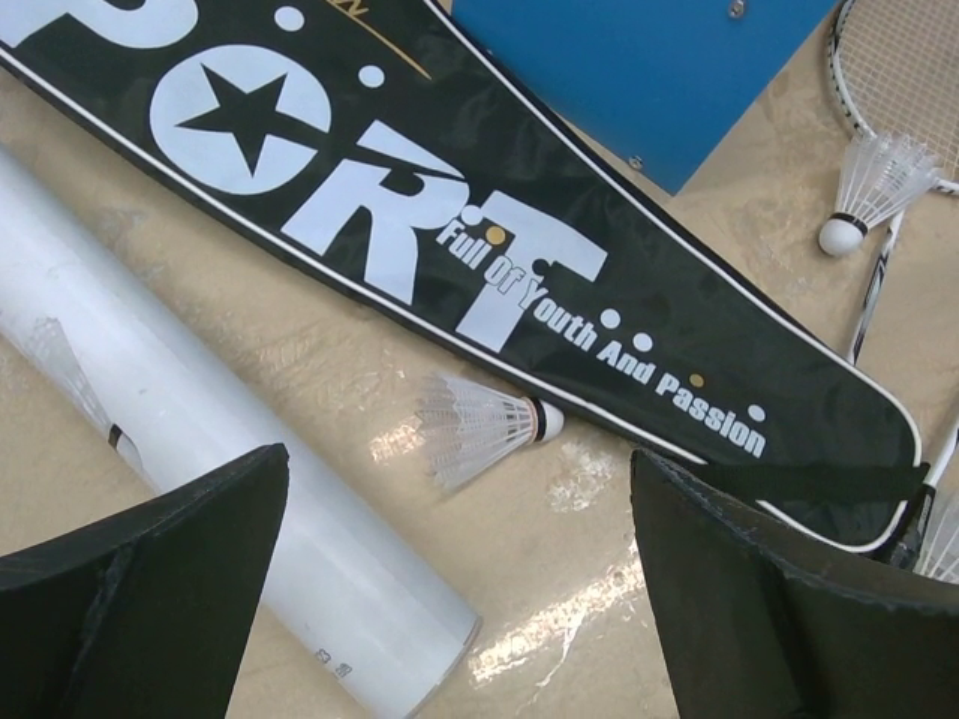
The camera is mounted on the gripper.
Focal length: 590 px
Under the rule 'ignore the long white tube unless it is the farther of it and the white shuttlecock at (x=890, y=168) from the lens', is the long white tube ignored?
yes

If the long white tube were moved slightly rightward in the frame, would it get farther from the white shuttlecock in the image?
no

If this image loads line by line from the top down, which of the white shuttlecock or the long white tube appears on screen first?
the white shuttlecock

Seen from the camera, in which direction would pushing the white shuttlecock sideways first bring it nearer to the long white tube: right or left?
left

